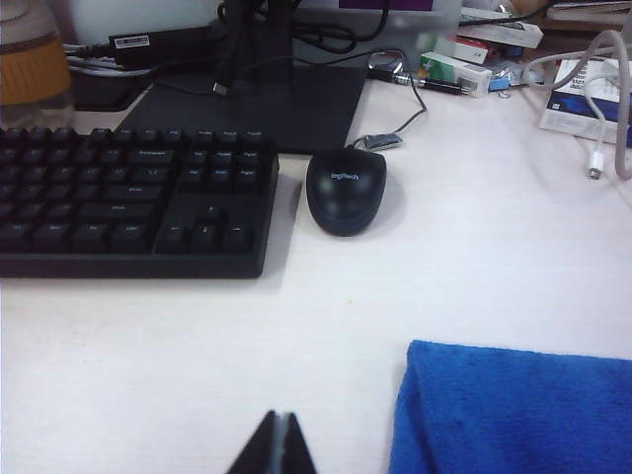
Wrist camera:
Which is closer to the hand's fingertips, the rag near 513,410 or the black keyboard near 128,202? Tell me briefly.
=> The rag.
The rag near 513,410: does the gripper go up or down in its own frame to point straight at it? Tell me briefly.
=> It's down in the gripper's frame.
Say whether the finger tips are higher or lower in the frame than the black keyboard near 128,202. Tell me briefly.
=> In the frame, the finger tips appear lower than the black keyboard near 128,202.
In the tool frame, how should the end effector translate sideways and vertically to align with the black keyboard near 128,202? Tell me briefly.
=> You'd move 12.4 cm to the left and 4.6 cm down.
